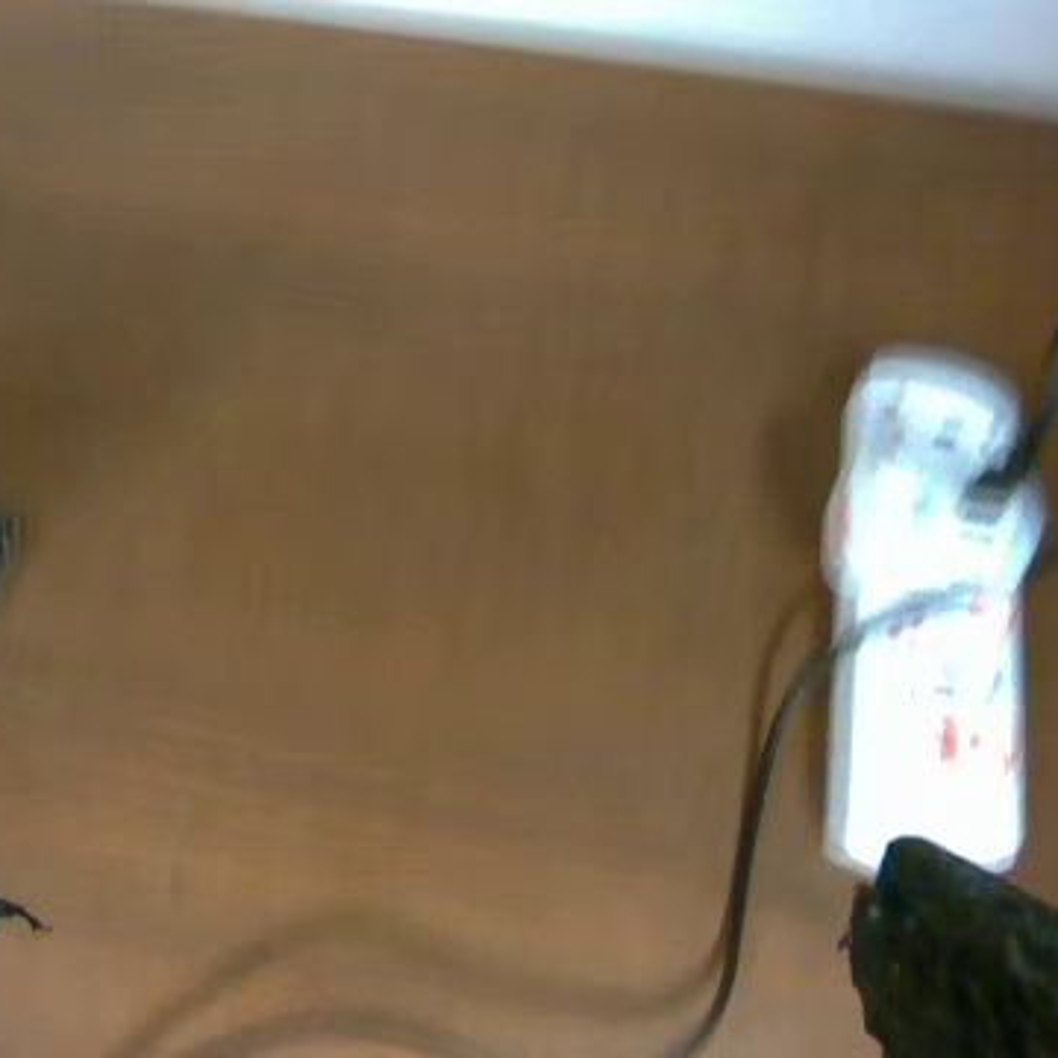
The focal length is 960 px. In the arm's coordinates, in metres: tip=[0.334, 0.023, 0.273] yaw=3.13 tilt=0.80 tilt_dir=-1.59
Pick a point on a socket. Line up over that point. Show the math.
Socket: pixel (930, 706)
Spot straight below the gripper: (418, 888)
Error right in the picture ≈ 0.192 m
Error up in the picture ≈ 0.064 m
Picture right, in the arm's axes = (cos(yaw), sin(yaw)) = (cos(3.13), sin(3.13)) = (-1.000, 0.012)
Picture up, in the arm's axes = (-sin(yaw), cos(yaw)) = (-0.012, -1.000)
Move = error right × picture right + error up × picture up = 0.192 × (-1.000, 0.012) + 0.064 × (-0.012, -1.000) = (-0.193, -0.062) m
New position = tip + move = (0.334, 0.023) + (-0.193, -0.062) = (0.141, -0.039) m
Distance to move = √((-0.193)² + (-0.062)²) = 0.203 m
Lined up before moving (within 0.02 m)? 0.203 ≥ 0.02, so no
